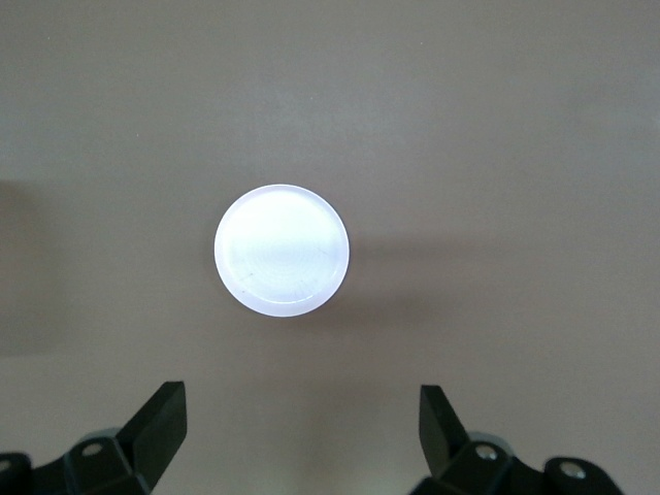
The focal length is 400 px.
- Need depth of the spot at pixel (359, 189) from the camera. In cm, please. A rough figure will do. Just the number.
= 55
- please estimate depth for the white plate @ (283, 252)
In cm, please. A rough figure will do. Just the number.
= 56
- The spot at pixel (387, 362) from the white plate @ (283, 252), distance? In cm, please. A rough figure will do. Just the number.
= 23
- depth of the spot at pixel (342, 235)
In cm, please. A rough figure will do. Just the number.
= 55
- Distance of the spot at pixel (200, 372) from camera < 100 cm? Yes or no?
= yes
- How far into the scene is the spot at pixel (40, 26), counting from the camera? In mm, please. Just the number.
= 516
